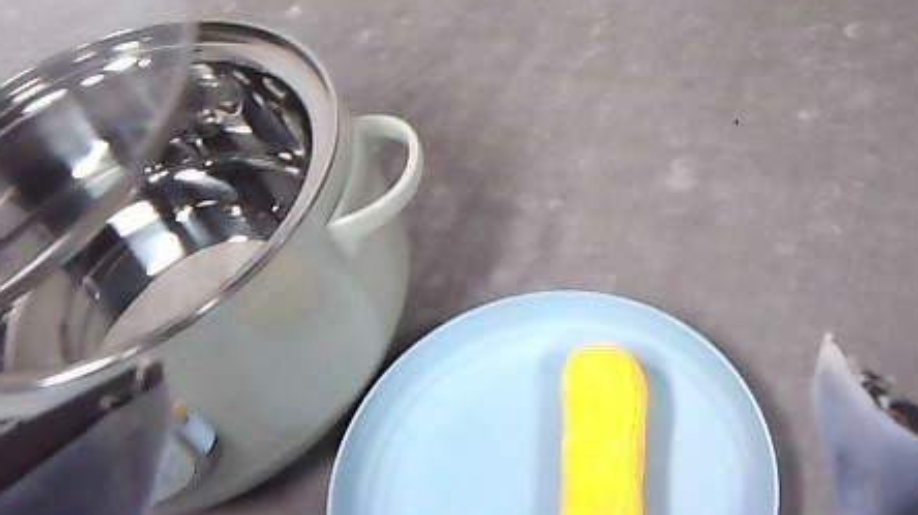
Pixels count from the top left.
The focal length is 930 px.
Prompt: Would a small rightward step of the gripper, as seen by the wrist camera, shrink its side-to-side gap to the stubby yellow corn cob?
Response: Yes.

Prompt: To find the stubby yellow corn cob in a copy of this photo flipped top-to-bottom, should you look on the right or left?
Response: Right.

